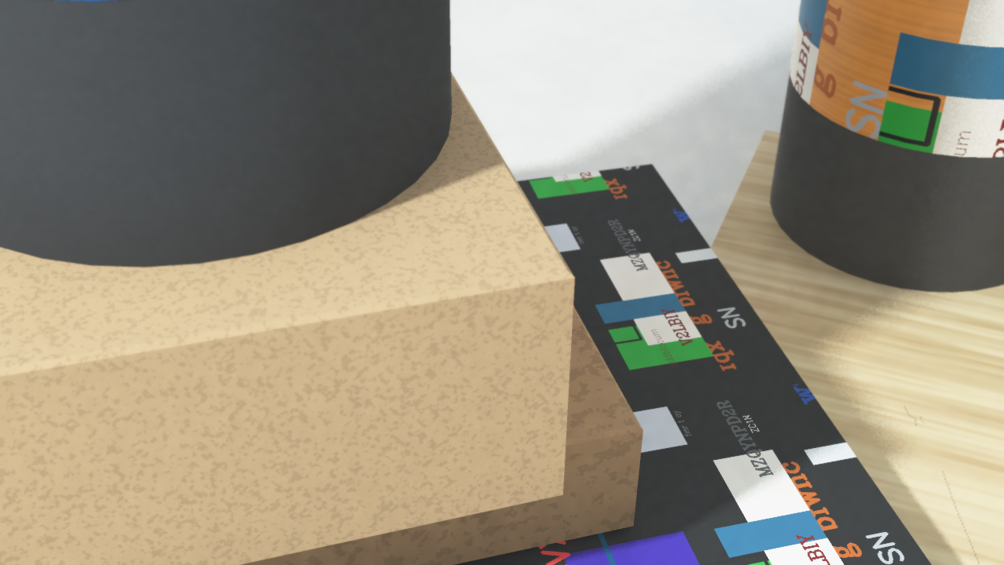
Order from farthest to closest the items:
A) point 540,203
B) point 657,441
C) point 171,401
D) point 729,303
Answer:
point 540,203
point 729,303
point 657,441
point 171,401

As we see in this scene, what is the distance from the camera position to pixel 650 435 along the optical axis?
254 millimetres

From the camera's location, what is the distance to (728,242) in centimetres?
34.1

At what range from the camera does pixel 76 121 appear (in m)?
0.164

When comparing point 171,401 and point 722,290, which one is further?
point 722,290

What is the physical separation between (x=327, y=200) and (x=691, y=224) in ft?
0.502

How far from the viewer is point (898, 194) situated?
1.018 feet

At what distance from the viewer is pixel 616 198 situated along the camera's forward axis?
12.85 inches

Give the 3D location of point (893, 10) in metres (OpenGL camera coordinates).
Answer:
(0.089, 0.062, -0.288)

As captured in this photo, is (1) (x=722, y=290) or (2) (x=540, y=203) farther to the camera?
(2) (x=540, y=203)

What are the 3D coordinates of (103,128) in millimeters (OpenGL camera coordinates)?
(-52, 20, -165)

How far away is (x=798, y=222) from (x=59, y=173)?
0.218m

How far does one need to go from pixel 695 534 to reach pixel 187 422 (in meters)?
0.103

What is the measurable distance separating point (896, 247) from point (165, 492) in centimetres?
20.7

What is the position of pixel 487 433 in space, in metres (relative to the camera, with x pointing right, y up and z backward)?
(-0.002, -0.023, -0.191)

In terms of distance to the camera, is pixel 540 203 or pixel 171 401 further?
pixel 540 203

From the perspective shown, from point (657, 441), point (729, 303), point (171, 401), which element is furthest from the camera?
point (729, 303)

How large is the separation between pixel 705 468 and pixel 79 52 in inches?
5.65

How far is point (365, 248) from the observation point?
0.182 metres

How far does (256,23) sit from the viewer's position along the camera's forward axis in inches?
6.37

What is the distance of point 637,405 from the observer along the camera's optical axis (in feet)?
0.857

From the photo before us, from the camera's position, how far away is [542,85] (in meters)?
0.419
